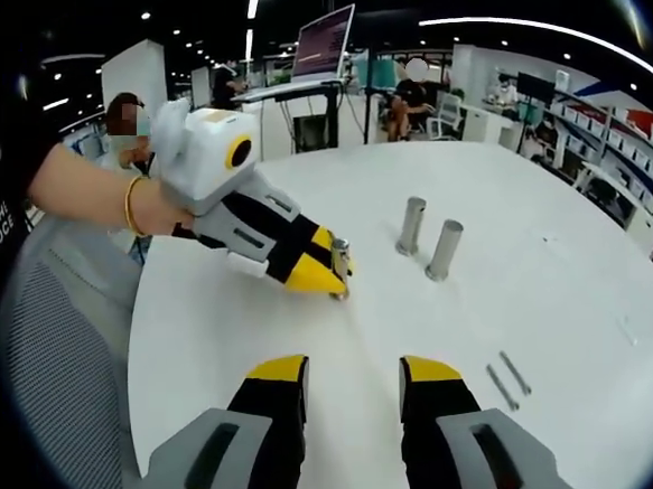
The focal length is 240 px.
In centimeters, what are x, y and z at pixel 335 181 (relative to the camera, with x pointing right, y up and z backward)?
(1.5, 11.0, -40.5)

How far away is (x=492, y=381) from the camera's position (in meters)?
0.133

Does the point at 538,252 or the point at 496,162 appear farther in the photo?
the point at 496,162

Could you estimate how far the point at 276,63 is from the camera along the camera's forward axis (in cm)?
379.6

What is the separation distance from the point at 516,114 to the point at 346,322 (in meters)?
4.607

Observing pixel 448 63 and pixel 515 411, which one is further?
pixel 448 63

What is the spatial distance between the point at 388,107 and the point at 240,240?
239.1 centimetres

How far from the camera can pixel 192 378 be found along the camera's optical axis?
0.495ft

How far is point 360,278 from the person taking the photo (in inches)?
9.18

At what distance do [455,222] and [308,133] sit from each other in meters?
2.454

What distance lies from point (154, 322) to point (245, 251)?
0.492 ft

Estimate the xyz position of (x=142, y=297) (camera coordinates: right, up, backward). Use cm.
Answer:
(-22.3, -6.0, -21.8)

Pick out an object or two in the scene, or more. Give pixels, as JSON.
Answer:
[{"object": "lit monitor", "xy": [325, 41]}, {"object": "white pillar", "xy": [138, 74]}]

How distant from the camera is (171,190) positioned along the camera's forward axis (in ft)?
0.472

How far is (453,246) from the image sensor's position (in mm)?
195

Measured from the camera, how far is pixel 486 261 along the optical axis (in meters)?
0.240

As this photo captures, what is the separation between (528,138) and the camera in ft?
8.512

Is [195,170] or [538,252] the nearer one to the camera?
[195,170]
